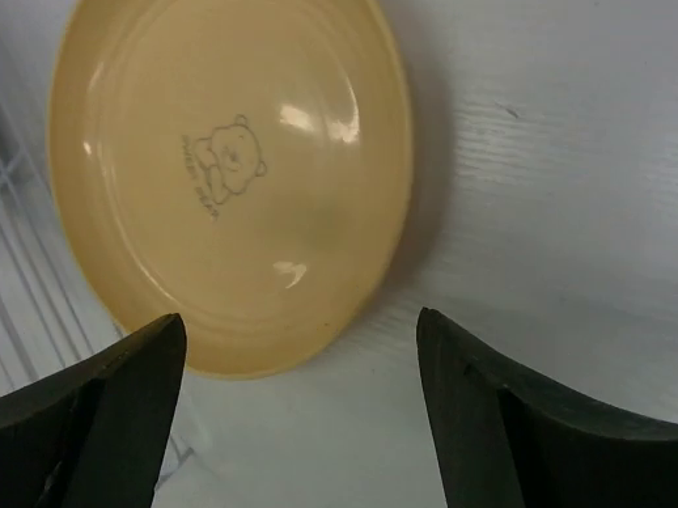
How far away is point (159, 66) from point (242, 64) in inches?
2.03

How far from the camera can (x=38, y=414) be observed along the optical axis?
0.074 meters

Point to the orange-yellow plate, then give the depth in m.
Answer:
[227,147], 0.237 m

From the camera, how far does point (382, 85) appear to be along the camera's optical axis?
0.614 feet

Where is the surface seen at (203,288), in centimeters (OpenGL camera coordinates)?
(-6.8, -1.7, -25.7)

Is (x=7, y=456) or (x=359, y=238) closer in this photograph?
(x=7, y=456)

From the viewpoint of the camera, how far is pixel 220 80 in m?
0.232

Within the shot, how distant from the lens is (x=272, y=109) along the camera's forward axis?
0.221 m

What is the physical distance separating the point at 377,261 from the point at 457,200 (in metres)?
0.037

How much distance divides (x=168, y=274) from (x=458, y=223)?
0.154m

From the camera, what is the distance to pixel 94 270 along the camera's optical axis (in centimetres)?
28.0

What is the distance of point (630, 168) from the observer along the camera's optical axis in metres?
0.168

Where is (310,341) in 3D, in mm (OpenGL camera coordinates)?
(-12, -35, -211)

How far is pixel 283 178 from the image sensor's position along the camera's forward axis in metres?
0.224

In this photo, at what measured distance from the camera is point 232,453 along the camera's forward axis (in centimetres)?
26.9

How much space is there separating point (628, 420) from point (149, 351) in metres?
0.093

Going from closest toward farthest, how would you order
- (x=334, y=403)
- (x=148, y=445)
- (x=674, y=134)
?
(x=148, y=445), (x=674, y=134), (x=334, y=403)

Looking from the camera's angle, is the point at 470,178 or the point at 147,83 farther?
the point at 147,83
